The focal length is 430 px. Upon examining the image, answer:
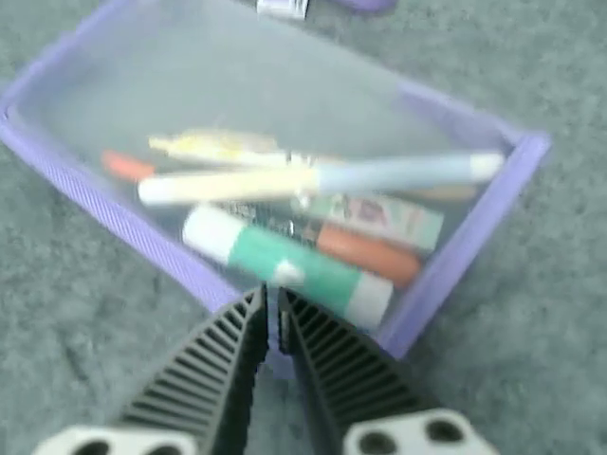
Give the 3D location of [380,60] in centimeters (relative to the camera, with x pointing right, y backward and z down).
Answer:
(4.1, -22.2, -8.7)

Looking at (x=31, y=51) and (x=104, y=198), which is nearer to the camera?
(x=104, y=198)

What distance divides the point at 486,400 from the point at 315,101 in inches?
5.86

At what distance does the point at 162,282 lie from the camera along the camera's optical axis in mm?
175

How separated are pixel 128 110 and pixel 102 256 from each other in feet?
0.250

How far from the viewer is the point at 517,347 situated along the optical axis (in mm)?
162

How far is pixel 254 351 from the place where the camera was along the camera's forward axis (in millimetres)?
113

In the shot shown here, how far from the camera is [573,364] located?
15.9 centimetres

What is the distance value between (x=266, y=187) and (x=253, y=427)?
95mm

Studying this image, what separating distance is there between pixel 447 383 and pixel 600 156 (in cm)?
12.7

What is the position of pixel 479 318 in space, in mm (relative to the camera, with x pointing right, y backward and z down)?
(69, -167, 35)

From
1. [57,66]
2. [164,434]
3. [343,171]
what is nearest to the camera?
[164,434]

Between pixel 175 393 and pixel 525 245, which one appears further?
pixel 525 245

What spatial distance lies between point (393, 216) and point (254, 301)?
0.081 m

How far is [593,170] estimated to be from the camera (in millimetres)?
192

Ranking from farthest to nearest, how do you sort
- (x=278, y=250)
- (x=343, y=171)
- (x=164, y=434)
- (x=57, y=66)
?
(x=57, y=66) → (x=343, y=171) → (x=278, y=250) → (x=164, y=434)

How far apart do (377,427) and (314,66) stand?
0.188 metres

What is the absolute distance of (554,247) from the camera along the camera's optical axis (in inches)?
7.00

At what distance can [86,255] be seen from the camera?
0.589ft

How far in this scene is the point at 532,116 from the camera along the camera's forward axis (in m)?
0.205

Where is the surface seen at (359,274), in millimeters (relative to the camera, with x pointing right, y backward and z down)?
(22, -162, 18)

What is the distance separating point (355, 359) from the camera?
0.097 metres
